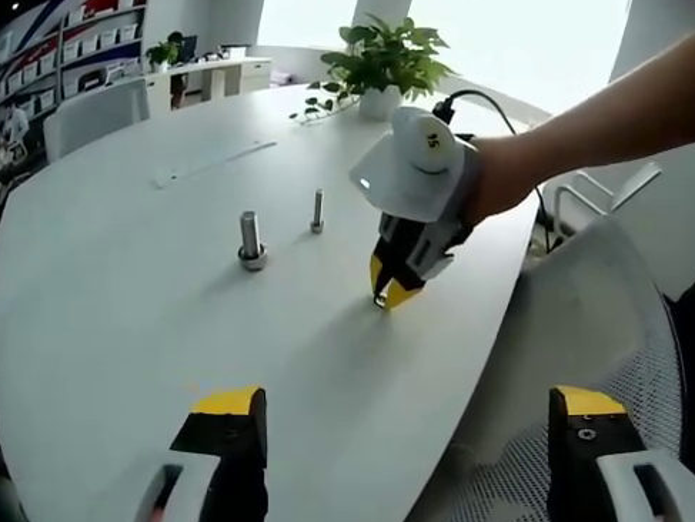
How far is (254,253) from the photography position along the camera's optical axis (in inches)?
13.14

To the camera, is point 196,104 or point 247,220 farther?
point 196,104

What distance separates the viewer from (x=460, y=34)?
6.772 ft

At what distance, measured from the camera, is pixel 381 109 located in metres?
0.878

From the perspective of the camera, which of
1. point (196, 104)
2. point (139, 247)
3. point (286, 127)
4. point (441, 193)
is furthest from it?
point (196, 104)

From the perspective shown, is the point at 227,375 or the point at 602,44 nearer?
the point at 227,375

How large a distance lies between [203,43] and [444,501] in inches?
255.19

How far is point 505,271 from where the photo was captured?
1.272 feet

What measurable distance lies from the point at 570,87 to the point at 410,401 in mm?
2763

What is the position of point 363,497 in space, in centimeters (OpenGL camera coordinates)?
(0.3, -17.3, -17.3)

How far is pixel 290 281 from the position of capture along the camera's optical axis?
1.101 feet

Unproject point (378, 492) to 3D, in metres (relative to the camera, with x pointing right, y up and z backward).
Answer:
(0.015, -0.173, -0.176)

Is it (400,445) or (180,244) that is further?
(180,244)

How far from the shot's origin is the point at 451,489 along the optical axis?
17.9 cm

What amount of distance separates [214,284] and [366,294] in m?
0.173

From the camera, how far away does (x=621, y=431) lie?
0.051 meters

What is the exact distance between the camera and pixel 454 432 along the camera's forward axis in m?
0.221

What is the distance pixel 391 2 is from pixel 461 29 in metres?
0.846

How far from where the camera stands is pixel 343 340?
0.284m

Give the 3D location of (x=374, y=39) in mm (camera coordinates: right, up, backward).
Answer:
(53, 698, -764)

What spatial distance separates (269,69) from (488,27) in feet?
8.110

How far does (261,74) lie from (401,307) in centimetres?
367.5

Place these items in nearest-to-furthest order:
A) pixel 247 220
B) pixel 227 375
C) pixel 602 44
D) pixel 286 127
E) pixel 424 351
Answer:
1. pixel 227 375
2. pixel 424 351
3. pixel 247 220
4. pixel 286 127
5. pixel 602 44
